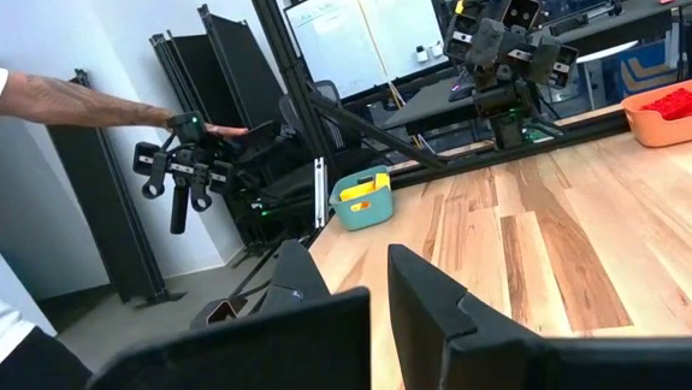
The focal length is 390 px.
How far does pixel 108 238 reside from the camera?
3.15 metres

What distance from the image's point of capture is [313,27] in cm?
337.8

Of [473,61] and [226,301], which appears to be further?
[473,61]

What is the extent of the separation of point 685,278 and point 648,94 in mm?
398

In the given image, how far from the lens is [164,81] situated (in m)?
2.97

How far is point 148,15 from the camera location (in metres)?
2.90

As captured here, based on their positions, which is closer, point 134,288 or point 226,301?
point 226,301

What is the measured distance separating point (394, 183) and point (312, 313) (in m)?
0.75

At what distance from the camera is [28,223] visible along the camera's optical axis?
141.07 inches

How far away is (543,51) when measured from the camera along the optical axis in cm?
51.0

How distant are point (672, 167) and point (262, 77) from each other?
9.646 feet

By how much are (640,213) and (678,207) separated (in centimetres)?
3.4

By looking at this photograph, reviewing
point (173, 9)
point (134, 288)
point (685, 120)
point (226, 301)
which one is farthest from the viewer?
point (134, 288)

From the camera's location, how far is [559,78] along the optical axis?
21.39 inches

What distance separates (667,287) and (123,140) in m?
3.29

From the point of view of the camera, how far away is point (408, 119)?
3.853 feet

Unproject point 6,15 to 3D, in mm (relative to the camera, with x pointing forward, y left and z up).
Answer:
(2870, 2451, 1299)

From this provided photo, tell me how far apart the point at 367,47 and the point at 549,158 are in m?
2.91

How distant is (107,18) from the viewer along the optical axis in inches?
107.79

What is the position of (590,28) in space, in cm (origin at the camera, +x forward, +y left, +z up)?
(93.1, -59.7, 40.7)

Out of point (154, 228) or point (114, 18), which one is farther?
point (154, 228)

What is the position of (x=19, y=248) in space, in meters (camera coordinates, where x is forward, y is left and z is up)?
(3.712, 3.046, -0.501)

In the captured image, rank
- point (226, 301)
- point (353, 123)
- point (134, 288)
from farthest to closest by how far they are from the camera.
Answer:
point (134, 288)
point (353, 123)
point (226, 301)
